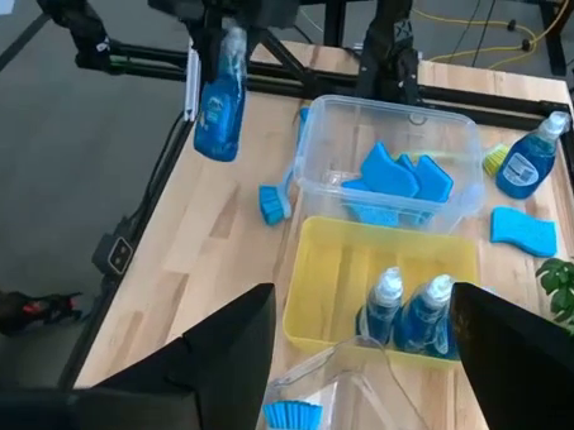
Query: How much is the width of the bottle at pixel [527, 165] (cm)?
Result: ~6.6 cm
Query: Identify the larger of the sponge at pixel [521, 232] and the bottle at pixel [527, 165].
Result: the bottle
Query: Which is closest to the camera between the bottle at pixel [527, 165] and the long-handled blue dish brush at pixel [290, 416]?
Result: the long-handled blue dish brush
